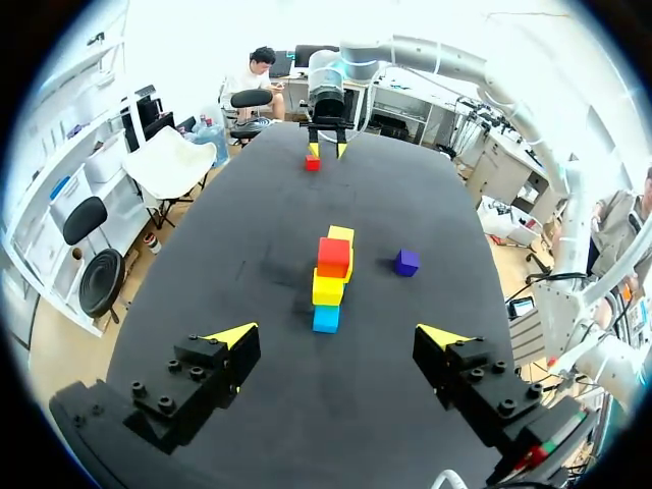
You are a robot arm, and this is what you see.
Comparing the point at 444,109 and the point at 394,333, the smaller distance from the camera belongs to the point at 394,333.
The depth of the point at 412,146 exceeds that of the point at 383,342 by 42 cm.
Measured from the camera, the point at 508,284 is 131 cm away.
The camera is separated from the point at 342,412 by 21 cm.
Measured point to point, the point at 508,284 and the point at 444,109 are 231 cm apart.
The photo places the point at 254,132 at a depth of 117 cm.
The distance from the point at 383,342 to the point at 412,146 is 69 cm.
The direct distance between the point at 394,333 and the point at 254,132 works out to 138 cm.
